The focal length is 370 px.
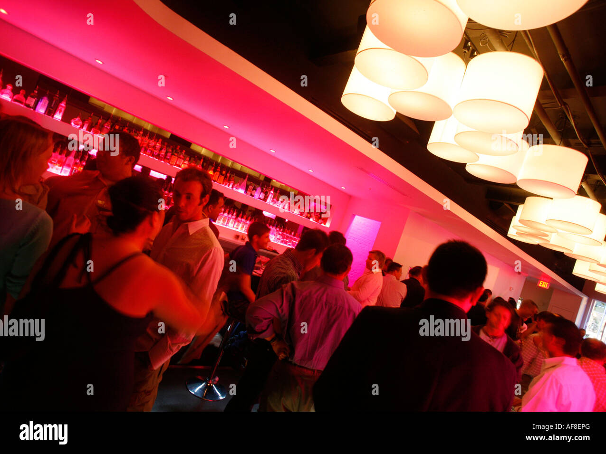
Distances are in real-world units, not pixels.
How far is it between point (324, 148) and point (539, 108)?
224 cm

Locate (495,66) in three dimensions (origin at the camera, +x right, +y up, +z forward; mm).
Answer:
(785, 656, 1503)

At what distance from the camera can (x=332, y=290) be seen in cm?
219

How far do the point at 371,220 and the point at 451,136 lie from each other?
554 cm

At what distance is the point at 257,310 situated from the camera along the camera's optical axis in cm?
210

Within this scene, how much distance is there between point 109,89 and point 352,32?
3.43 m

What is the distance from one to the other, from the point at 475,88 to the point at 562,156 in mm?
1052

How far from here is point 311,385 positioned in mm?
2127

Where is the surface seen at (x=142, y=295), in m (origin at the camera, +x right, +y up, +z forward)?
(-0.52, -0.22, 1.21)

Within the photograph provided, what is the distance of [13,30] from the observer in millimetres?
4203

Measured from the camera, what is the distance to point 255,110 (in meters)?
4.05

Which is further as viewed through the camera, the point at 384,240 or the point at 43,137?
the point at 384,240

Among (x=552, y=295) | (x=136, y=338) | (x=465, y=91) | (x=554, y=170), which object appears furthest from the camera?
(x=552, y=295)

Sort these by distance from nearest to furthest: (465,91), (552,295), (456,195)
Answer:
(465,91), (456,195), (552,295)

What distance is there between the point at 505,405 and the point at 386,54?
138cm

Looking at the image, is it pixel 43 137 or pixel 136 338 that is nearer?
pixel 136 338

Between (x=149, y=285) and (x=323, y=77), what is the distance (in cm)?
323

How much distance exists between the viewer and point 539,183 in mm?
2236

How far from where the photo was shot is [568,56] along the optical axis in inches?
98.0

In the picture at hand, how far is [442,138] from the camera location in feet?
7.02

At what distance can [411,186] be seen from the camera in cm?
501

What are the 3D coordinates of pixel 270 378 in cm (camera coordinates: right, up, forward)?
(-20, -90, 220)
